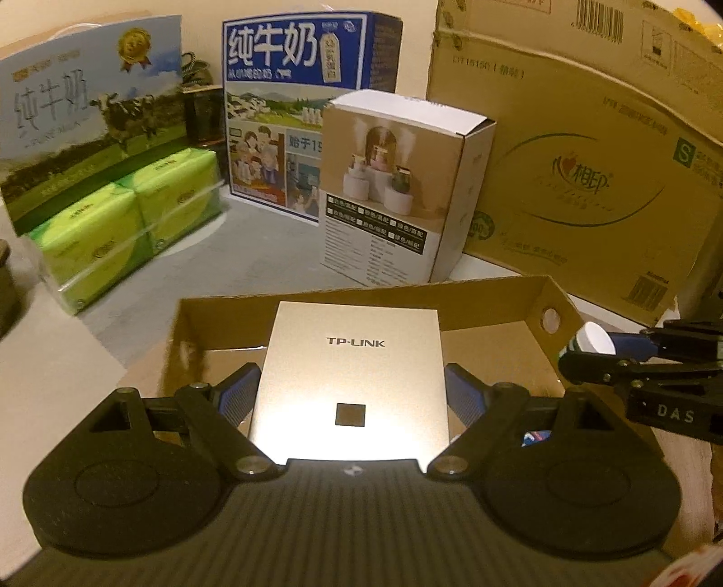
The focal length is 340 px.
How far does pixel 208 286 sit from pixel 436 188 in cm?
24.8

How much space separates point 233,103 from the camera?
397 millimetres

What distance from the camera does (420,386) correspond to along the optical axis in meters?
0.137

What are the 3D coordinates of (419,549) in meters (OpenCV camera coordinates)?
(0.010, 0.040, 0.039)

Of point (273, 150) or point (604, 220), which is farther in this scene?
point (273, 150)

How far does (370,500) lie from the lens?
50mm

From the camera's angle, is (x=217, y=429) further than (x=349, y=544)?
Yes

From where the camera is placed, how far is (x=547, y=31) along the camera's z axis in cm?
22.7

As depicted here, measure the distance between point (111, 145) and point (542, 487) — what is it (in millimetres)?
458

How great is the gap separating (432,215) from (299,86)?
0.751ft

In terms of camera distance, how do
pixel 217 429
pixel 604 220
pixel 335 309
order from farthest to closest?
pixel 604 220 → pixel 335 309 → pixel 217 429

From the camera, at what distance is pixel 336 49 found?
296 mm

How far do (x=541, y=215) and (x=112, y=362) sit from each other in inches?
18.94

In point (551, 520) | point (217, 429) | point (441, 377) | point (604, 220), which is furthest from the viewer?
point (604, 220)

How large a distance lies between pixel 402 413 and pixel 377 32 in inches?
13.73

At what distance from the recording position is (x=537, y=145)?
304 mm

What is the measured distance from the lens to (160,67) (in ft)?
0.993

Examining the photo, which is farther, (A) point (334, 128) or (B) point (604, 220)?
(B) point (604, 220)

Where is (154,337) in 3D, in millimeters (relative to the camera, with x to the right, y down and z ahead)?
(-189, 48, 278)

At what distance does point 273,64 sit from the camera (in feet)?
1.109

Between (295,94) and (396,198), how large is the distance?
20.0 cm

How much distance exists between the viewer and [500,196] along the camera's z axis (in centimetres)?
36.0

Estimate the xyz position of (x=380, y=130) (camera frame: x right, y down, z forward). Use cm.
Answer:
(2.3, -12.7, 25.4)
